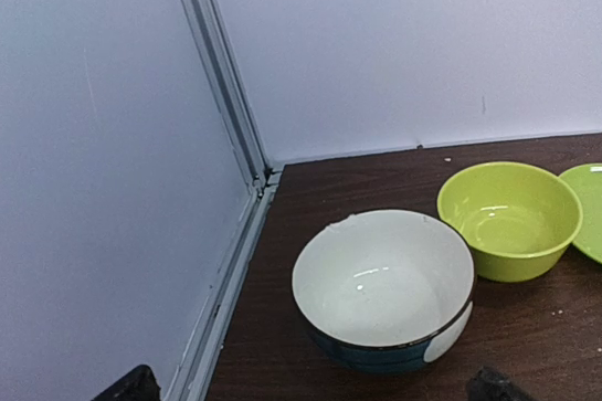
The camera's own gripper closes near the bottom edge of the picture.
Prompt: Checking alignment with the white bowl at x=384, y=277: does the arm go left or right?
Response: Right.

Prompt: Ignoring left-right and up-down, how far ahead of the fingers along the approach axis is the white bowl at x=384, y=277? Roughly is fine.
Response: 15 cm.

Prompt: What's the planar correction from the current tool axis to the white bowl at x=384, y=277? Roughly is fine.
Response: Right: 5 cm, down: 7 cm.

